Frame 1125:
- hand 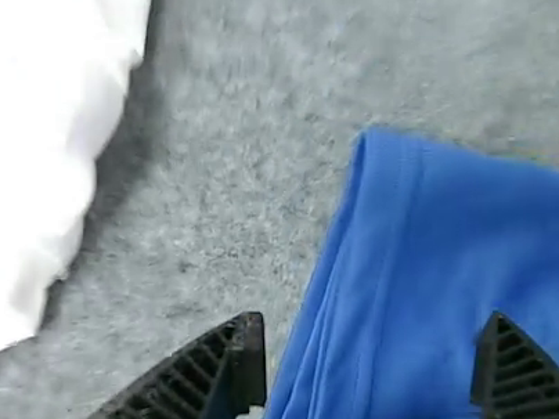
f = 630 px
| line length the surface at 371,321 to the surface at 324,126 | 2.4 inches |
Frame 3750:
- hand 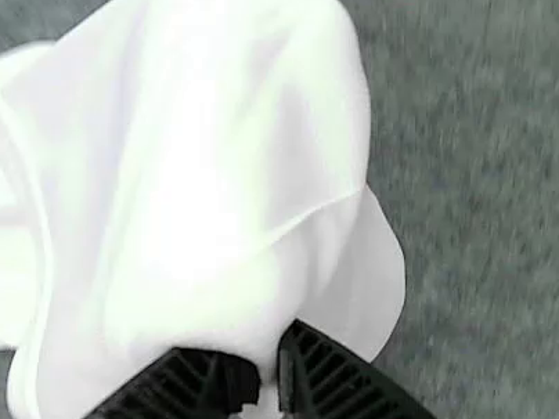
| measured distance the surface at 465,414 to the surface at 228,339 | 8.6 inches |
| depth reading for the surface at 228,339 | 4.8 inches |
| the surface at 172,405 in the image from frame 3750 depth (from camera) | 4.0 inches |
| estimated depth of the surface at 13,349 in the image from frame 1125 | 7.8 inches |
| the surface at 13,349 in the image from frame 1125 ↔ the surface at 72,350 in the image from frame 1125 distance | 0.7 inches |
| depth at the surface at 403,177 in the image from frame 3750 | 12.0 inches |
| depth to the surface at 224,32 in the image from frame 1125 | 7.5 inches |
